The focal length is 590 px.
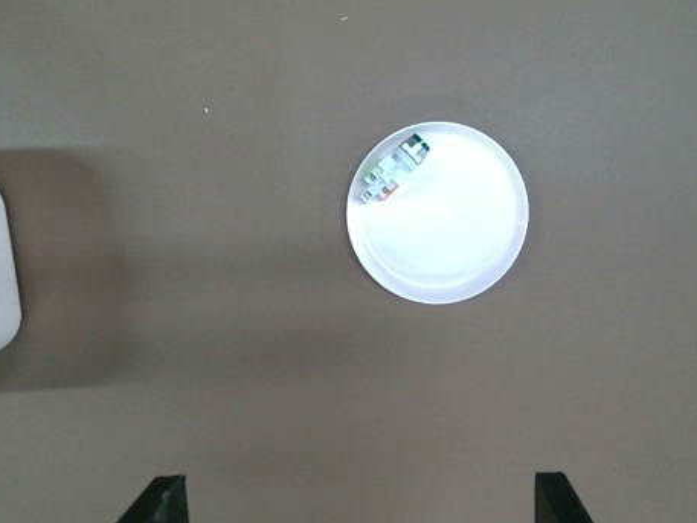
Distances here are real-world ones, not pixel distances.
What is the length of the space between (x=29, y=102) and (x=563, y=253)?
571 millimetres

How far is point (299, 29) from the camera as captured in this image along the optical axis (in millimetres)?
596

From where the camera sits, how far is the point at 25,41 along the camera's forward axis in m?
0.622

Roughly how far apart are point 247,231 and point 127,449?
28.4cm

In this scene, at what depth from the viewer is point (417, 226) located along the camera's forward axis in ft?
2.006

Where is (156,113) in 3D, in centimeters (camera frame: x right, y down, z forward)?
(-19.4, -15.1, 62.1)

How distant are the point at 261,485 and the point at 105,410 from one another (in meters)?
0.191

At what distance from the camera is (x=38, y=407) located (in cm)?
67.8

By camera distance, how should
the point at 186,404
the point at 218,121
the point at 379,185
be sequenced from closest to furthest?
the point at 379,185, the point at 218,121, the point at 186,404

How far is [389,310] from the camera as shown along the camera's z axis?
2.061ft

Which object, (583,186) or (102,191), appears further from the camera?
(102,191)

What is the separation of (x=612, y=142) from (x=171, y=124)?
45.1cm

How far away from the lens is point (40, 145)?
63.6 cm

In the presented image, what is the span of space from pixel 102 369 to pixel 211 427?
13.3cm

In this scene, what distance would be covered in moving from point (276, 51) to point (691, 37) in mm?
416

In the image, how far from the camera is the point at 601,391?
620 millimetres

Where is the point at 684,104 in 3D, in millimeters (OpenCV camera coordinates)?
(341, -160, 571)

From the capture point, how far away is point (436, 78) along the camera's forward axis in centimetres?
59.1

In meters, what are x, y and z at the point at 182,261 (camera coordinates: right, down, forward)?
(-0.174, 0.000, 0.640)

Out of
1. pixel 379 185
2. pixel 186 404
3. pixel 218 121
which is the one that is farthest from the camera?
pixel 186 404

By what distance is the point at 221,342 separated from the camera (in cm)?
64.9

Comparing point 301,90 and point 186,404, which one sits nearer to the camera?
point 301,90

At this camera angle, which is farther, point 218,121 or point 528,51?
point 218,121
